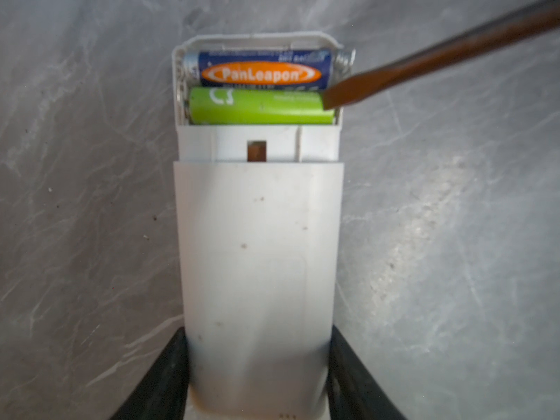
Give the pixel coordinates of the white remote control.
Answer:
(257, 236)

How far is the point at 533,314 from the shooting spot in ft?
0.299

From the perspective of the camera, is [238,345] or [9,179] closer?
[238,345]

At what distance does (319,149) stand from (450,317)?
0.256ft

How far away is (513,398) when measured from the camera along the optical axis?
9.8 centimetres

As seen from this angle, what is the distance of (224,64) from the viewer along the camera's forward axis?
0.066 metres

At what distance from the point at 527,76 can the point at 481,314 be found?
2.91 inches

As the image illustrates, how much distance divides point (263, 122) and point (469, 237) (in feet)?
0.260

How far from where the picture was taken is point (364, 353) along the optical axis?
0.331 feet

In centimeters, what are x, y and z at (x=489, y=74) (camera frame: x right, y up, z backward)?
(6.3, 3.9, -7.8)

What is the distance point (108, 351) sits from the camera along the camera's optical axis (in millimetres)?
116

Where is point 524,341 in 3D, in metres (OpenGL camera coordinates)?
(0.086, -0.043, -0.093)

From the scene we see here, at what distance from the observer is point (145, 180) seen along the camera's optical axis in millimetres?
95

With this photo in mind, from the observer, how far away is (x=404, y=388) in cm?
10.2

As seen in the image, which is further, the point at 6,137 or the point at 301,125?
the point at 6,137

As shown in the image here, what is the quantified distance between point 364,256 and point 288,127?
54mm

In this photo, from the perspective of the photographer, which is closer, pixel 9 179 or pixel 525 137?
pixel 525 137

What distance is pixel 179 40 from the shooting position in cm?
8.3
